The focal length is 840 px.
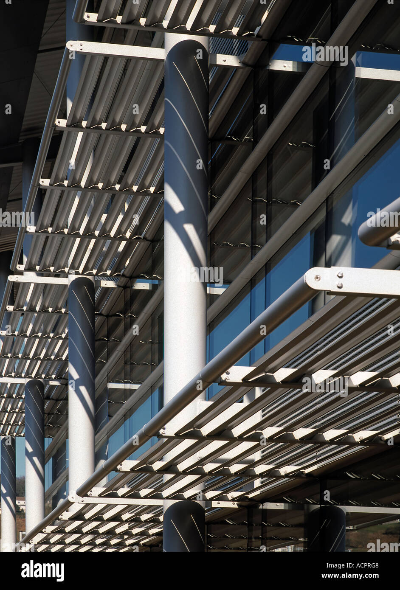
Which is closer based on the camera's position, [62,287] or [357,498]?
[357,498]

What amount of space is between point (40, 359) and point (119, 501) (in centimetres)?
964

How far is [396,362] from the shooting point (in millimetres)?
6332

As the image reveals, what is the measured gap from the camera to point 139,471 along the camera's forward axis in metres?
9.90

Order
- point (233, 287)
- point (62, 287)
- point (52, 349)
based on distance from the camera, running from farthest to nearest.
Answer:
point (52, 349) → point (62, 287) → point (233, 287)

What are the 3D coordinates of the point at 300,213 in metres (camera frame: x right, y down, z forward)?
(1.15, -0.93, 9.56)

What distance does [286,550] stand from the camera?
12117 millimetres

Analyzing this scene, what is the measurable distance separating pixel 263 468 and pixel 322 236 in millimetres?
3303

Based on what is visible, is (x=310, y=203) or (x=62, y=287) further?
(x=62, y=287)

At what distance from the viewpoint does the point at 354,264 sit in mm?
7648

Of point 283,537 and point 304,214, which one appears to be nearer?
point 304,214

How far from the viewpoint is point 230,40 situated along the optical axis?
11586 millimetres

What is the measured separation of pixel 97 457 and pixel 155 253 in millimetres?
8055

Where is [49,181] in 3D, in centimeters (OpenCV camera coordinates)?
(-220, -166, 1223)

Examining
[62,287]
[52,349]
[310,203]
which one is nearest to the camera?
[310,203]

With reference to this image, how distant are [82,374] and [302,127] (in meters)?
8.65

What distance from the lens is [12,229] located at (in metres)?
25.9

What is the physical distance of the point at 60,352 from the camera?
21.4 metres

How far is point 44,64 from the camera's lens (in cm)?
2031

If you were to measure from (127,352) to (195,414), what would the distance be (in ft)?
38.3

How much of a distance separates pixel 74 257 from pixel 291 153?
21.4ft

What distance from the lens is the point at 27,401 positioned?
80.9 feet

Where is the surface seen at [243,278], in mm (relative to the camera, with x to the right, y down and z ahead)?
(608, -228, 11664)
